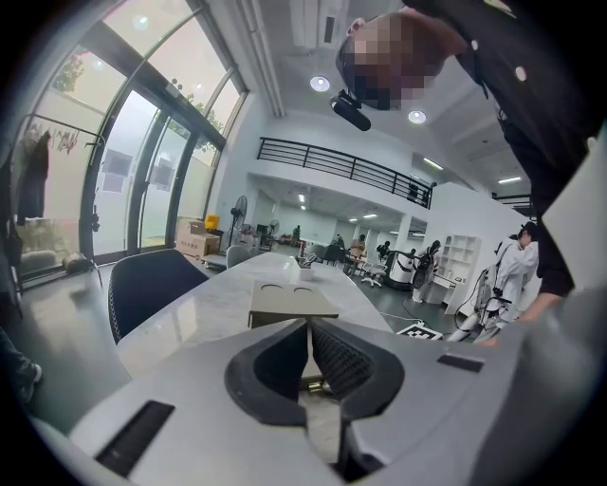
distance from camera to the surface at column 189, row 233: 84.3 inches
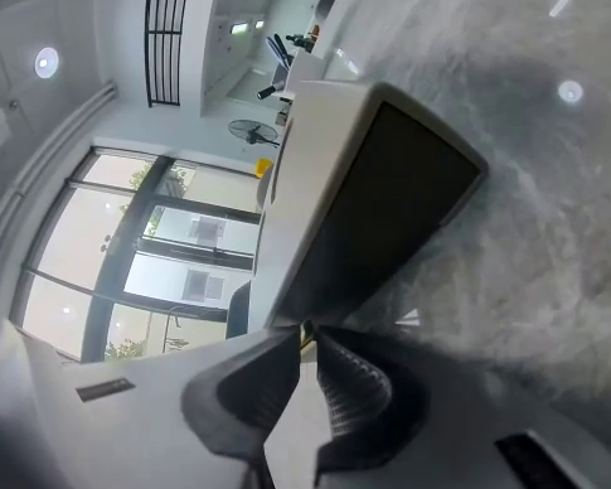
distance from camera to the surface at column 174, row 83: 104.3 inches
